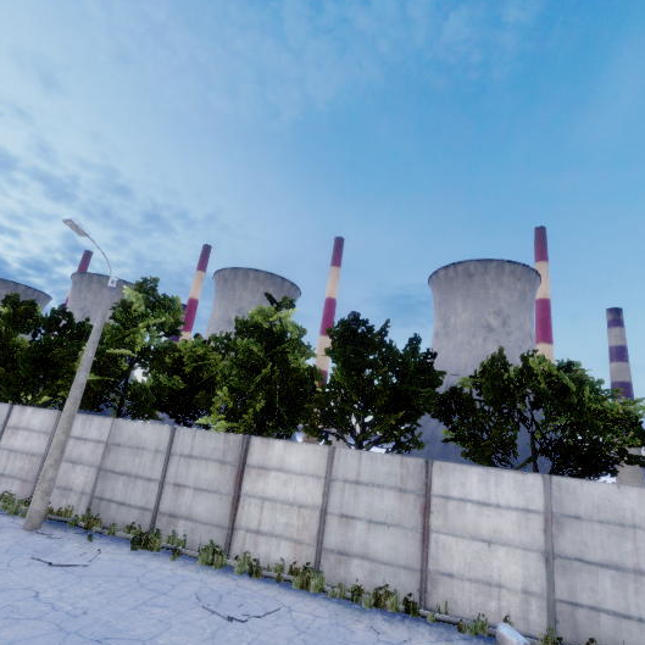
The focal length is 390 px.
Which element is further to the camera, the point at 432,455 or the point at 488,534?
the point at 432,455

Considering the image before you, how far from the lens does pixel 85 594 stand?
29.8 ft

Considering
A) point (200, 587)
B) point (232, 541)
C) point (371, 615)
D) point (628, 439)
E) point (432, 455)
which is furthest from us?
point (432, 455)

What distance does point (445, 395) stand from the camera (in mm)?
15838

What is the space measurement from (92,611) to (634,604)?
11.9 m

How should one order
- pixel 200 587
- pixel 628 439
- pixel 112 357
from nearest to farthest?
1. pixel 200 587
2. pixel 628 439
3. pixel 112 357

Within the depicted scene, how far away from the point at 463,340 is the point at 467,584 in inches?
2823

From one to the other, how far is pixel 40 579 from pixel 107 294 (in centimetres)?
949

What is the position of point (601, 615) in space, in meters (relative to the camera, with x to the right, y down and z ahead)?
(6.50, 6.82, 8.74)

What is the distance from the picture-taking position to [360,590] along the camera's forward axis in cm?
1059

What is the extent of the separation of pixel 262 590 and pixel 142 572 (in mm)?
3260

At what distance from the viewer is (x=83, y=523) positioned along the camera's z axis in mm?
14214

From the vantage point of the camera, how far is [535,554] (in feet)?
31.3

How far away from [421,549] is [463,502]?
5.62 ft

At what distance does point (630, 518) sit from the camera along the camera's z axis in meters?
9.08

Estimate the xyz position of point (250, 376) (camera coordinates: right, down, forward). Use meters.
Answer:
(-3.22, 2.50, 18.06)

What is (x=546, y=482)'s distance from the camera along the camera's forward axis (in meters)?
9.87

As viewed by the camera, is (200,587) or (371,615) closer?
(371,615)

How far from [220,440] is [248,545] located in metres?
3.38

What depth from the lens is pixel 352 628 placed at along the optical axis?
8.73 metres

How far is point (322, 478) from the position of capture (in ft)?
39.7

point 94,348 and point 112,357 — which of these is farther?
point 112,357

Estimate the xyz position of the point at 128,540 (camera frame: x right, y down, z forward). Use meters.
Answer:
(-6.33, 7.22, 13.32)
